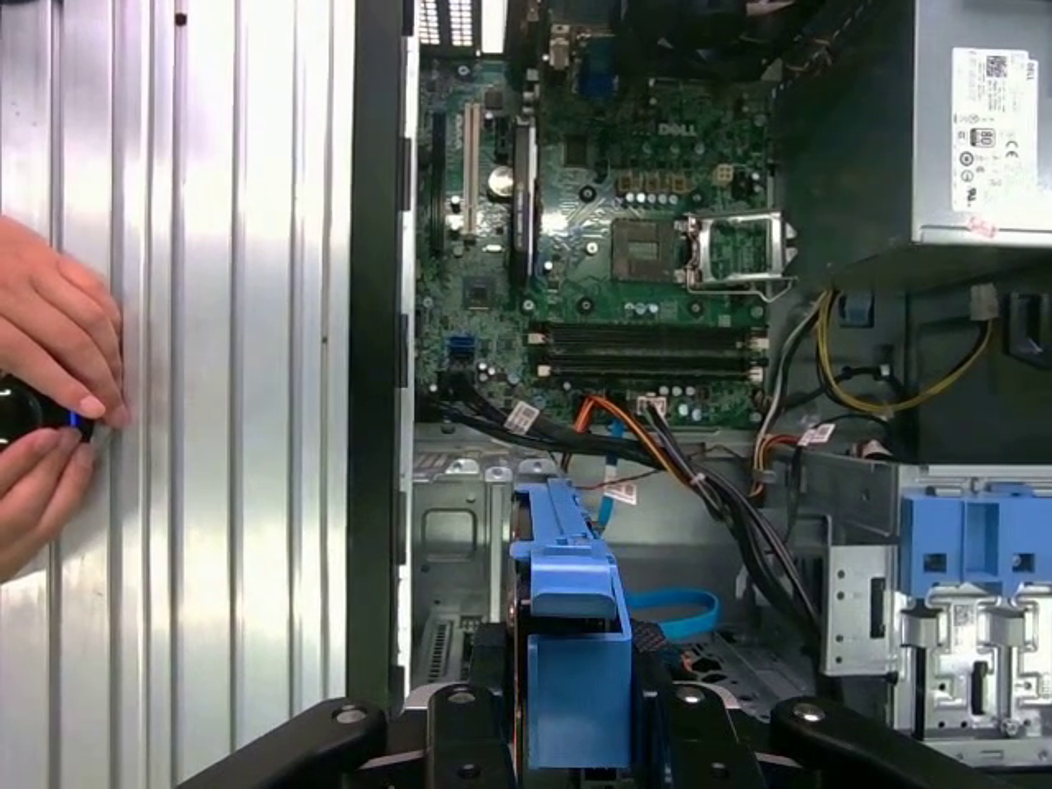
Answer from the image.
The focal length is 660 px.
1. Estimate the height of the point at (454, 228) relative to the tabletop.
Its height is 24 mm.
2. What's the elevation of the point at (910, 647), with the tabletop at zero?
Its height is 158 mm.
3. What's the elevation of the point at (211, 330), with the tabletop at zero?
It's 0 mm up.
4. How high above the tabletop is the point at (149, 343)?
Its height is 0 mm.
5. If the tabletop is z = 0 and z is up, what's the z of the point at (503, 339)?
Its height is 17 mm.
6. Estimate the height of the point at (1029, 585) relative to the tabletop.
Its height is 158 mm.
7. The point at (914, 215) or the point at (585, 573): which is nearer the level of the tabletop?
The point at (914, 215) is lower.
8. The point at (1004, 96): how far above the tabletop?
Its height is 155 mm.
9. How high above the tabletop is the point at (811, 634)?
Its height is 132 mm.
